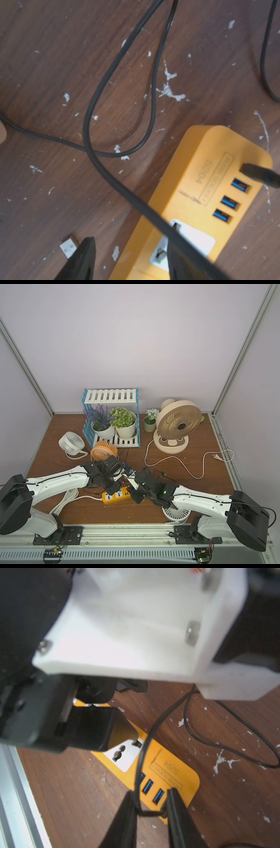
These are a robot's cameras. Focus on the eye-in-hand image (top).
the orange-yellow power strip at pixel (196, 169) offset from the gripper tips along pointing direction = 2.5 cm
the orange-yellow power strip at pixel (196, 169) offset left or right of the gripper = 4.5 cm to the right
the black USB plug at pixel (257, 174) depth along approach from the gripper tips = 1.3 cm
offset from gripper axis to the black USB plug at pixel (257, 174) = 7.5 cm to the right and 3.3 cm up
